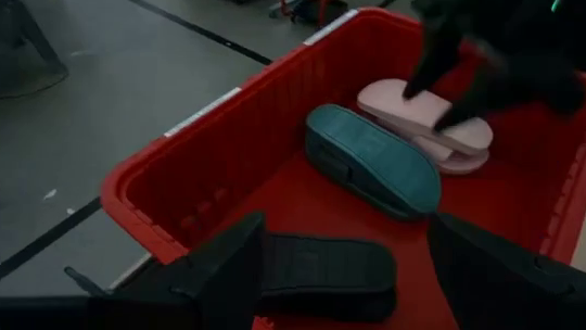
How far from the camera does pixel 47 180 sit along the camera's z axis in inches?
74.13

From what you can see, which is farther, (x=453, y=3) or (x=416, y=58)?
(x=416, y=58)

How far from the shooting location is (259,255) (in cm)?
9.6

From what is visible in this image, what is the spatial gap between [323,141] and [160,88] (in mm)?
2061

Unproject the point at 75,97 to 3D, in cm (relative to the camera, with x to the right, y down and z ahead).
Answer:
(-139.4, -43.5, 233.8)

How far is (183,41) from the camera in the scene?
274.6 cm

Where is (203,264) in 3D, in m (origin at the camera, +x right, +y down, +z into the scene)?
(-0.018, 0.020, 0.072)

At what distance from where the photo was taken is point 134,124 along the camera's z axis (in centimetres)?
214.8

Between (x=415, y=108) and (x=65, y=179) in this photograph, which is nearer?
(x=415, y=108)

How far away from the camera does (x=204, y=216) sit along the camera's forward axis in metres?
0.550

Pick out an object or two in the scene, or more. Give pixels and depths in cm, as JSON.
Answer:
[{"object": "bin", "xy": [183, 187], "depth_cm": 48.7}]

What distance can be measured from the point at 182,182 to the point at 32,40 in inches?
102.66

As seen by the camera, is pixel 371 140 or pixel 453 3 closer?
pixel 453 3

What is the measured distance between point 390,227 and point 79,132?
210.9 cm

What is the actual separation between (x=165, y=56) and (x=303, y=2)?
1.145 m

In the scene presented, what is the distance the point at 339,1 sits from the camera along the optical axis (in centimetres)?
274.1

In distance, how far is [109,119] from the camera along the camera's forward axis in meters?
2.186

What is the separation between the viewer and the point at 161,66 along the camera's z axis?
2.536 meters
